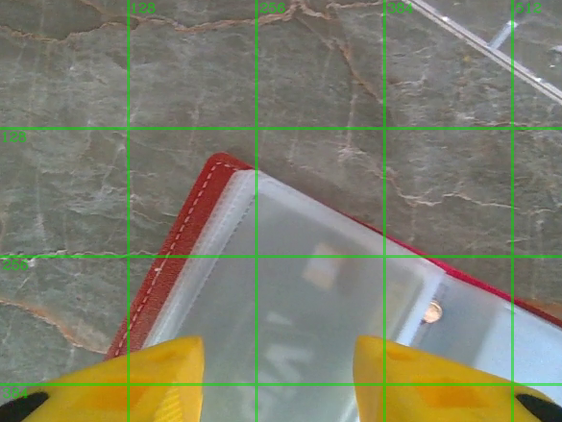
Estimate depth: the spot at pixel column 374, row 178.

12.0cm

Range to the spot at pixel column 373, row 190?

11.9cm

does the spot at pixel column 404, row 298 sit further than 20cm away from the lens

no

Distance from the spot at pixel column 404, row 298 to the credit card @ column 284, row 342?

3.5cm

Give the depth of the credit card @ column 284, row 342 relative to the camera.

10.4cm

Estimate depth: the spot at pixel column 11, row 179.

12.5cm

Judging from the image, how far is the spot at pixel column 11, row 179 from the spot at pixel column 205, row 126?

6.8cm

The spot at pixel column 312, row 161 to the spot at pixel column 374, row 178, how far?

2.1cm

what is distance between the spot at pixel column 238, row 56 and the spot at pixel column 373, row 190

6.3cm

